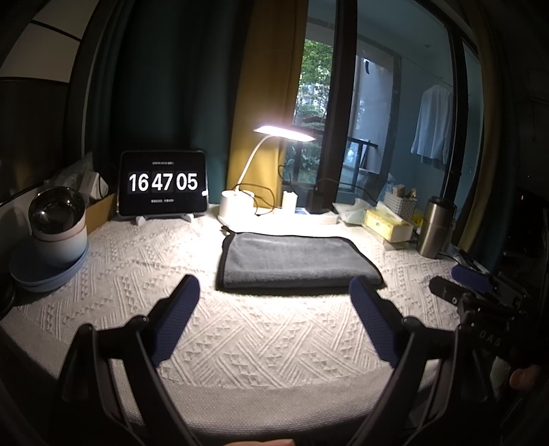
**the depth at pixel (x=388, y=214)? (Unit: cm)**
53.9 centimeters from the camera.

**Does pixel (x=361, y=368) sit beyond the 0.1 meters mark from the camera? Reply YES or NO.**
YES

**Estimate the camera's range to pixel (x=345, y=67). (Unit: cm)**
Roughly 60.0 centimeters.

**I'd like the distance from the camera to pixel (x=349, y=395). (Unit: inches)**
It's about 6.3 inches away.

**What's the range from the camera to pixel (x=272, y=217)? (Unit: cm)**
62.2 centimeters, roughly.

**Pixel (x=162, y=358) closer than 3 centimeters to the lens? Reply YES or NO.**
NO

